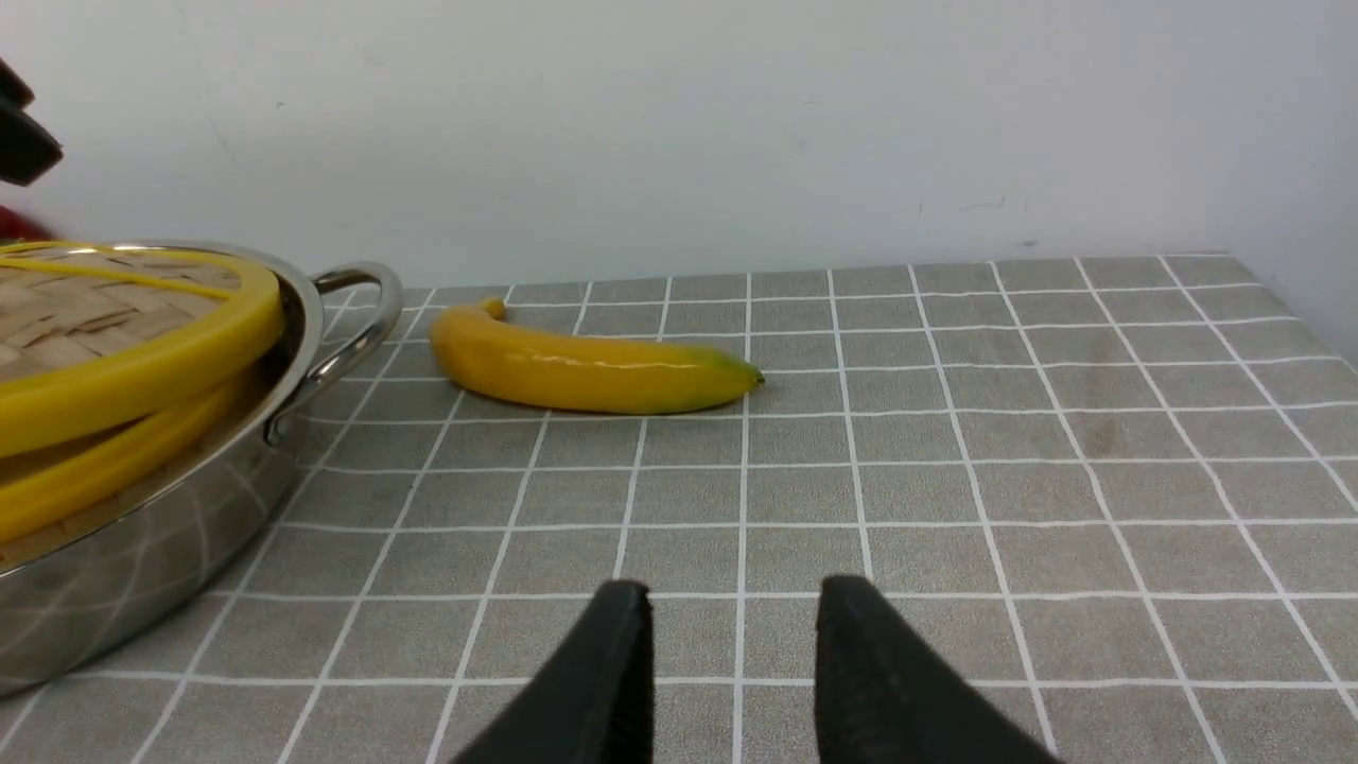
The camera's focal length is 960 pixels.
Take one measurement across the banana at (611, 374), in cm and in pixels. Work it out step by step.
Real size ~ 16.1 cm
Edge pixels: (430, 333), (729, 402)
Apparent size = sqrt((729 - 430)**2 + (402 - 333)**2) = 307 px
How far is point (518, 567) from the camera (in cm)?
37.0
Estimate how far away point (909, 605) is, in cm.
34.0
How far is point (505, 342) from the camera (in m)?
0.466
